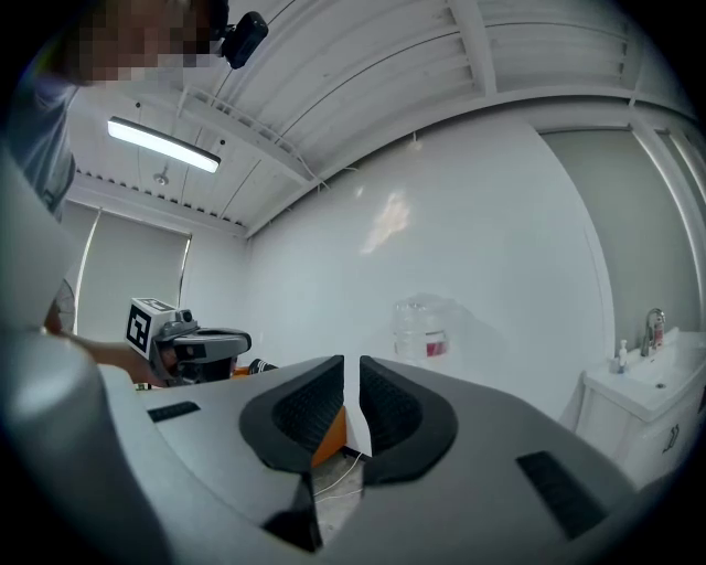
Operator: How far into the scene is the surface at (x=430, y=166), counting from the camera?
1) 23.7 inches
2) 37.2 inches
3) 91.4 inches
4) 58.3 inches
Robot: 2)
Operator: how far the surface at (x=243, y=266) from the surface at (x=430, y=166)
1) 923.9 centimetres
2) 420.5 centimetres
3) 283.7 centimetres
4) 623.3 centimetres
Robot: 3)
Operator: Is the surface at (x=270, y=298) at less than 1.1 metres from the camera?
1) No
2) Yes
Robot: 1)
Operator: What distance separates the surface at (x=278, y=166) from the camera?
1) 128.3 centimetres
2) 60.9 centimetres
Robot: 1)
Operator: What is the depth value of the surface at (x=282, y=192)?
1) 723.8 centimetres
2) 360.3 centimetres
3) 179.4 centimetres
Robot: 3)
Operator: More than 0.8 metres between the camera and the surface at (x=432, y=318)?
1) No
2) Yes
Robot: 1)
